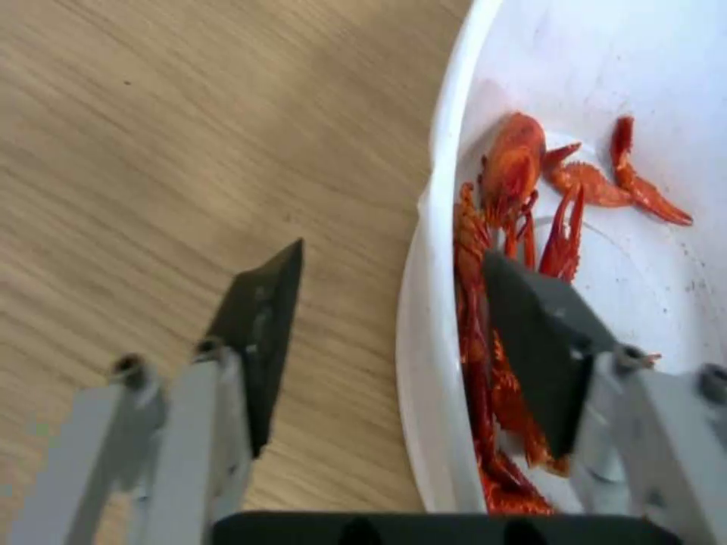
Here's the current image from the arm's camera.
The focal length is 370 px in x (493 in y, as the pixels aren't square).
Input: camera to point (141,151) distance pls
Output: 16.3 cm
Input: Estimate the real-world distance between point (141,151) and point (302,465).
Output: 12.5 cm
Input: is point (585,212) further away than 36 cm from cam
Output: no
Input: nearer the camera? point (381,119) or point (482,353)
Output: point (482,353)
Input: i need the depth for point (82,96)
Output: 16.3 cm
